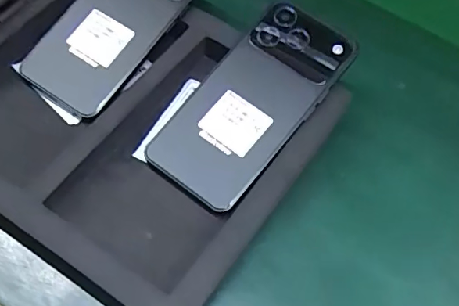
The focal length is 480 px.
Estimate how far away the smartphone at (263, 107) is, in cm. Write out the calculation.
Opposite edges: (319, 21), (179, 186)
Physical span across the line of sight ≈ 15.2 cm
Apparent span = √((319 - 179)² + (186 - 21)²) = 216 px
Depth = focal length · physical span / apparent span = 480 · 15.2 / 216 = 33.8 cm
